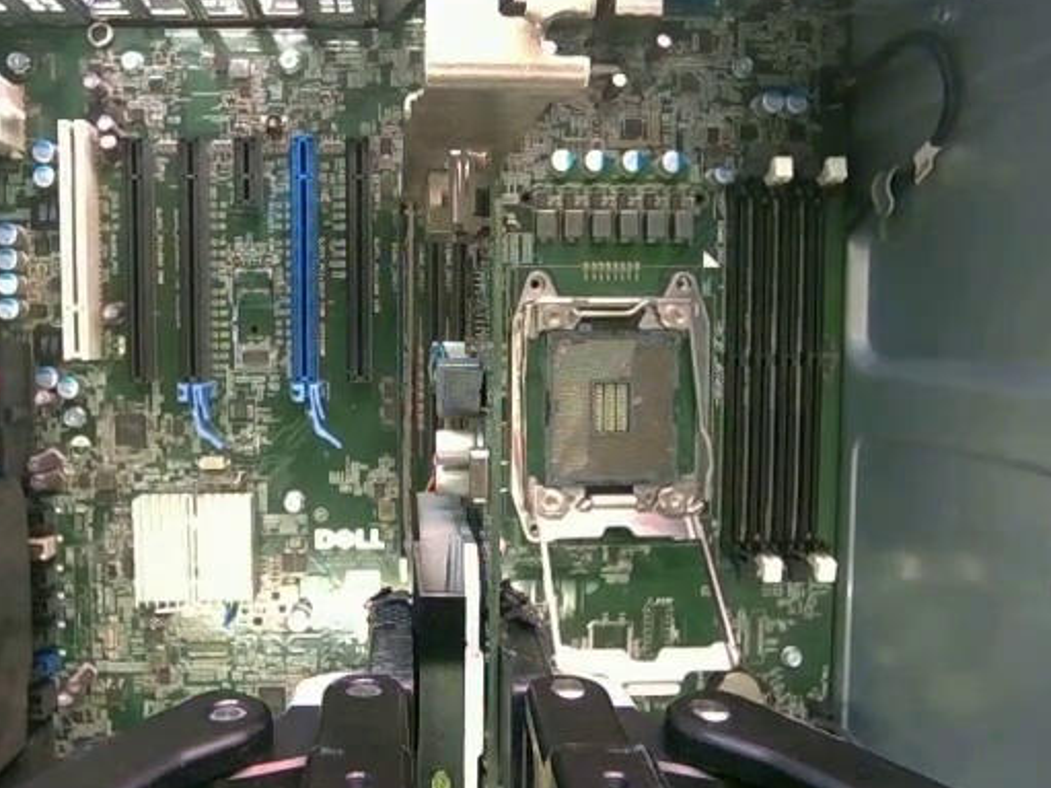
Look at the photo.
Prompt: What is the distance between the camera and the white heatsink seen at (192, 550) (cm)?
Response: 30.3 cm.

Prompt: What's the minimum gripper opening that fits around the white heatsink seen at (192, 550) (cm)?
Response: 4.5 cm.

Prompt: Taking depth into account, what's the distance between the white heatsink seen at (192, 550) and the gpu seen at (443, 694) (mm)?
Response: 195 mm.

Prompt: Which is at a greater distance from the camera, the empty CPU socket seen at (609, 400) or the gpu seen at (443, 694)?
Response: The empty CPU socket.

